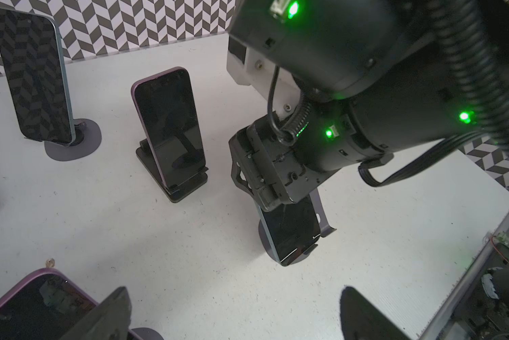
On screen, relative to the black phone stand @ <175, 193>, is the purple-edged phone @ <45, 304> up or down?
Down.
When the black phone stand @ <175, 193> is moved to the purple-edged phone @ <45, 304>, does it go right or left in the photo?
Left.
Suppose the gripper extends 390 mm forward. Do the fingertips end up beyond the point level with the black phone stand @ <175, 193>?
Yes.
